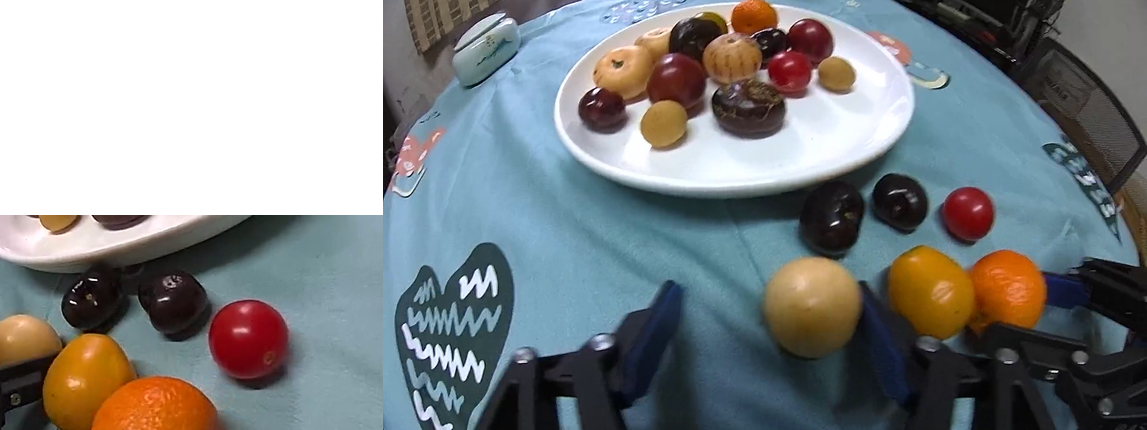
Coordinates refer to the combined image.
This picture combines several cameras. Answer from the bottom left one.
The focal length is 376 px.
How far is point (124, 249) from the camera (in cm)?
16.9
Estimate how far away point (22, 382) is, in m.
0.144
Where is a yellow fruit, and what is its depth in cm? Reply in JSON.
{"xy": [85, 385], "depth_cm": 13.4}
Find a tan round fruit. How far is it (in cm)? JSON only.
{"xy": [21, 341], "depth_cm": 16.0}
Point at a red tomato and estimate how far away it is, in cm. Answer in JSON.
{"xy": [248, 338], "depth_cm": 12.8}
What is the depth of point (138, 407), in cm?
10.9
